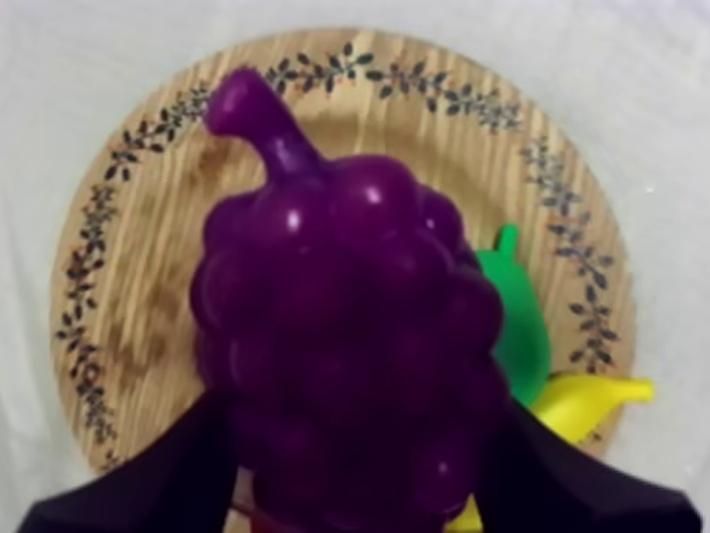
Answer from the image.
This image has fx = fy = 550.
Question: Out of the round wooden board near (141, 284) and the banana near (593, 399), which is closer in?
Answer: the banana

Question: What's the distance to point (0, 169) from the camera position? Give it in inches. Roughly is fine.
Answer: around 13in

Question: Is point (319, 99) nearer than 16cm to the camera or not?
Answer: no

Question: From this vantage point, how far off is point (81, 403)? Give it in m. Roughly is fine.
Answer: around 0.30m

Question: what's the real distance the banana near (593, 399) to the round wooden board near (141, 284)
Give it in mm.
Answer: around 252mm

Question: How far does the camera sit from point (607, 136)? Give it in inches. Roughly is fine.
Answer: around 11in

